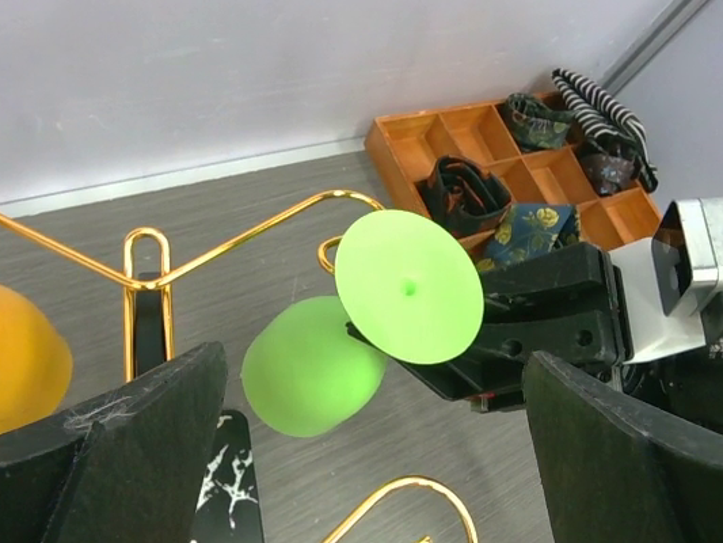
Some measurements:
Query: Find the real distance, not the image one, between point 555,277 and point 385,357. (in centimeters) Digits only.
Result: 10.5
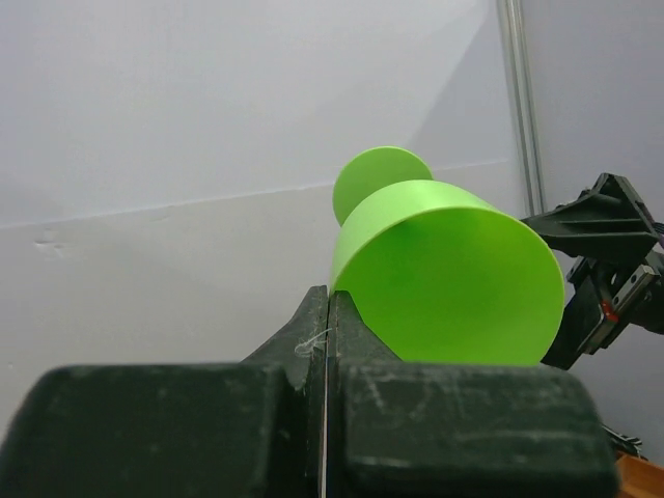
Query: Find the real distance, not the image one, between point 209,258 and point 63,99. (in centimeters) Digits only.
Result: 24.9
